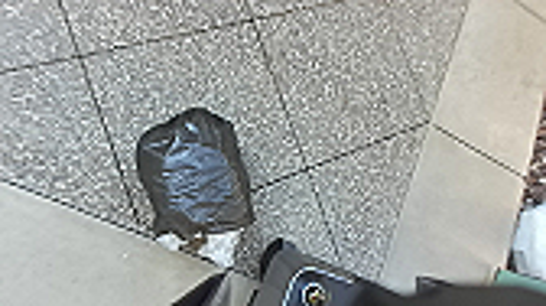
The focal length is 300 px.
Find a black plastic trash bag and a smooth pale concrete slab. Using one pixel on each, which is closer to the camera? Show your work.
Black plastic trash bag: at (196, 174), depth: about 70.0 cm
Smooth pale concrete slab: at (73, 245), depth: about 82.1 cm
Depths: 70.0 < 82.1
Closer to the camera: black plastic trash bag
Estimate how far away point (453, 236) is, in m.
1.146
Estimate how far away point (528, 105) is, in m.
1.324
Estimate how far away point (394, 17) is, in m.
1.220
